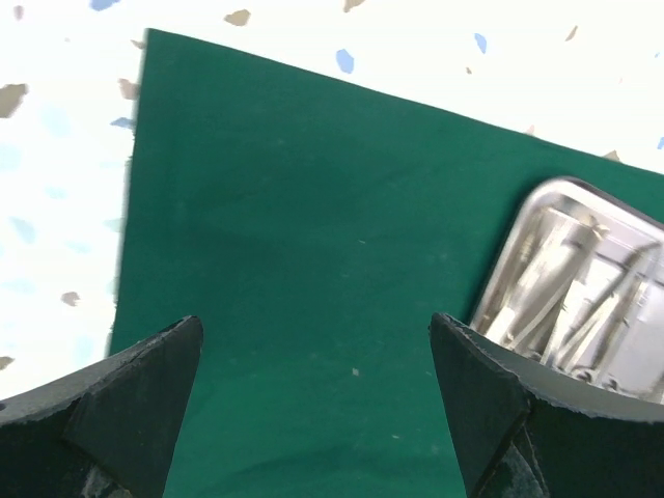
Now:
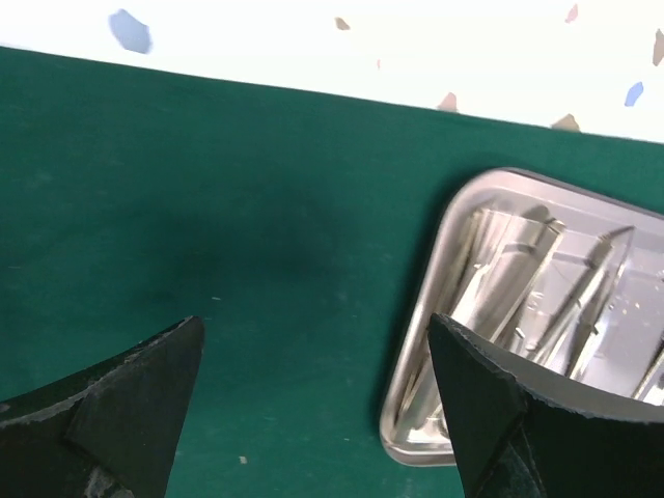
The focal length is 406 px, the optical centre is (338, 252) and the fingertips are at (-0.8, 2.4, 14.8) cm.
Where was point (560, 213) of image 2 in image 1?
[604, 221]
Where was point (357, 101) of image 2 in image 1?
[469, 120]
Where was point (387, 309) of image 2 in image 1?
[471, 274]
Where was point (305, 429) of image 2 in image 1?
[402, 357]
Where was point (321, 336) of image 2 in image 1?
[423, 284]
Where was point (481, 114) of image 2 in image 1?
[554, 141]
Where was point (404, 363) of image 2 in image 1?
[478, 319]
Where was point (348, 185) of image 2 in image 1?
[457, 176]
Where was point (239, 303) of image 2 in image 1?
[375, 248]
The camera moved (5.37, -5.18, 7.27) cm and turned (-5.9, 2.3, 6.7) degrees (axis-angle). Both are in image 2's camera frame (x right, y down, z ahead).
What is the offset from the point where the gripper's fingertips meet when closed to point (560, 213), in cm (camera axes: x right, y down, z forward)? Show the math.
Same point in image 1: (604, 221)
Lens distortion: small
With the camera's turn undone = (604, 221) rotated by (5.9, -2.3, -6.7) degrees = (578, 150)
Parallax in y = 150 - 213 = -63 px
Pixels from centre = 150 - 252 = -102 px
Depth = (focal length * move down - pixels from centre * move ahead) / parallax = (406 * (-5.18) - (-102) * 7.27) / (-63) = (-2103.08 - (-741.54)) / (-63) = -1361.54 / (-63) = 21.6 cm
Right of the camera = (x - centre x) * depth / focal length = (560 - 338) * 21.6 / 406 = 11.8 cm
Down from the camera = (y - centre y) * depth / focal length = (213 - 252) * 21.6 / 406 = -2.1 cm
From the fingertips = (right, down, depth) - fingertips = (11.8, -2.1, 21.6) - (-0.8, 2.4, 14.8) = (12.6, -4.5, 6.8) cm
If I closed now, would that point be between the fingertips? no
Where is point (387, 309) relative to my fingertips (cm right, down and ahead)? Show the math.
Same point in image 1: (471, 274)
Lens distortion: small
With the camera's turn undone = (471, 274) rotated by (5.9, -2.3, -6.7) degrees = (453, 218)
Parallax in y = 218 - 309 = -91 px
Pixels from centre = 218 - 252 = -34 px
Depth = (focal length * move down - pixels from centre * move ahead) / parallax = (406 * (-5.18) - (-34) * 7.27) / (-91) = (-2103.08 - (-247.18)) / (-91) = -1855.9 / (-91) = 20.4 cm
Right of the camera = (x - centre x) * depth / focal length = (387 - 338) * 20.4 / 406 = 2.5 cm
Down from the camera = (y - centre y) * depth / focal length = (309 - 252) * 20.4 / 406 = 2.9 cm
From the fingertips = (right, down, depth) - fingertips = (2.5, 2.9, 20.4) - (-0.8, 2.4, 14.8) = (3.3, 0.5, 5.6) cm
If I closed now, would that point be between the fingertips? no
